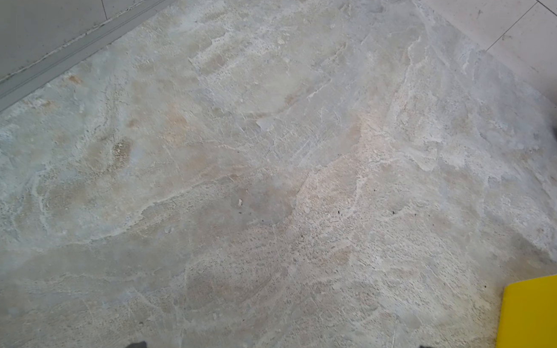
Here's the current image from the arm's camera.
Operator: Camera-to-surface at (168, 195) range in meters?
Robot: ~0.209 meters
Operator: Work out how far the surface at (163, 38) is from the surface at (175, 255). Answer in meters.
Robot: ~0.187 meters
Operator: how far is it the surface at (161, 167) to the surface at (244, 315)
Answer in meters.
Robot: ~0.116 meters
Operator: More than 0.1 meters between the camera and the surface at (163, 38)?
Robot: Yes
